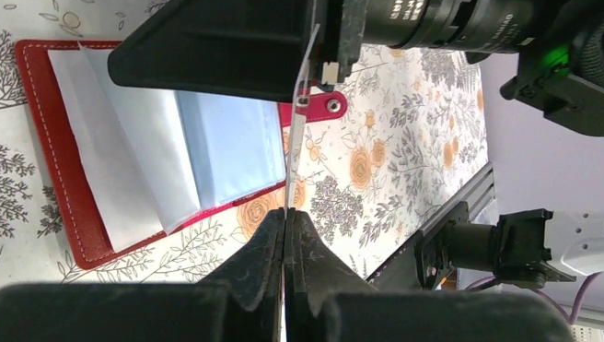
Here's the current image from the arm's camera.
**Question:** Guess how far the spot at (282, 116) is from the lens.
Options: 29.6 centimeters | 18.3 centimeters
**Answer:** 29.6 centimeters

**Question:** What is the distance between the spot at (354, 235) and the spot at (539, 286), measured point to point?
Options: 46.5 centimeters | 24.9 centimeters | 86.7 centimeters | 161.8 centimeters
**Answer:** 24.9 centimeters

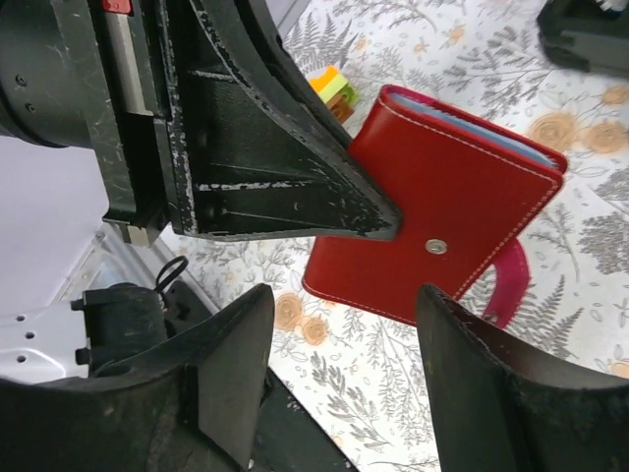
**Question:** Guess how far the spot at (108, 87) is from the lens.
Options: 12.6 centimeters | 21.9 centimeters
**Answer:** 12.6 centimeters

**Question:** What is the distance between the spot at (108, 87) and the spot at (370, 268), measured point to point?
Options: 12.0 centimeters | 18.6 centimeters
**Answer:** 12.0 centimeters

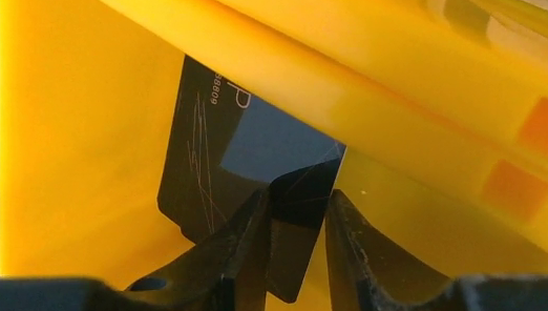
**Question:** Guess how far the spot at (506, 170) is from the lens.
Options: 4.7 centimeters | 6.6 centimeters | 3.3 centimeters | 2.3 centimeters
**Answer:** 6.6 centimeters

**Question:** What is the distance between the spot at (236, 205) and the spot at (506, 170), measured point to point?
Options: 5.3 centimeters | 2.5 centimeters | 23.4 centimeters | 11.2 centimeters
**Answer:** 11.2 centimeters

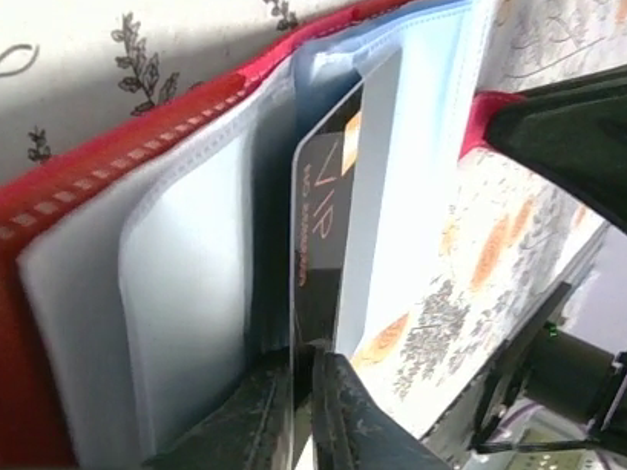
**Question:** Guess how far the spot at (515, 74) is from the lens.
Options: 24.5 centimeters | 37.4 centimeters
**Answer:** 24.5 centimeters

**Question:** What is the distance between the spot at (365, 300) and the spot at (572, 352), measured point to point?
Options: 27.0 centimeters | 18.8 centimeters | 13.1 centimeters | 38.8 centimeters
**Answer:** 38.8 centimeters

